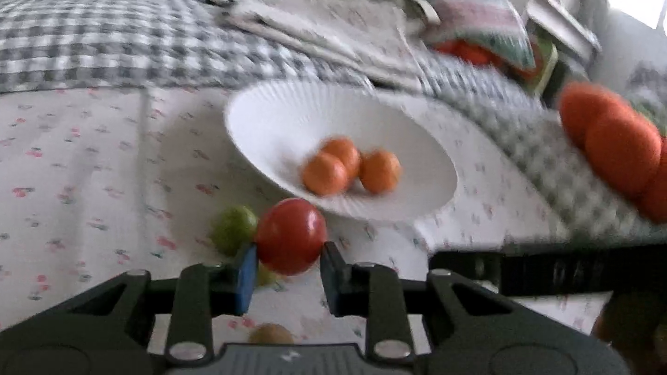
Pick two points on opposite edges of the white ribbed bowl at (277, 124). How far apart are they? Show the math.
True size ≈ 21.0 cm
Edges: (233, 96), (449, 201)
Size in the image = √((449 - 233)² + (201 - 96)²) = 240 px
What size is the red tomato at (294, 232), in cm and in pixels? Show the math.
True size ≈ 3.4 cm
Edges: (263, 264), (317, 210)
Size in the image = √((317 - 263)² + (264 - 210)²) = 76 px
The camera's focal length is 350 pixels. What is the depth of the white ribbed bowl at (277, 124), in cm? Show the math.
Depth = focal length × true size / size in the image = 350 × 21.0 / 240 = 30.6 cm
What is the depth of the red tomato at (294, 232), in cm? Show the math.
Depth = focal length × true size / size in the image = 350 × 3.4 / 76 = 15.7 cm
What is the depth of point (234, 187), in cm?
27.7
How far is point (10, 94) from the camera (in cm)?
29.3
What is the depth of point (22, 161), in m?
0.231
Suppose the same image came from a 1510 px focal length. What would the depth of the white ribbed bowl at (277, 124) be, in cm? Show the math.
Depth = focal length × true size / size in the image = 1510 × 21.0 / 240 = 132.1 cm
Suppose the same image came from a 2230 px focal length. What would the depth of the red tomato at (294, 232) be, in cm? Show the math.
Depth = focal length × true size / size in the image = 2230 × 3.4 / 76 = 99.8 cm
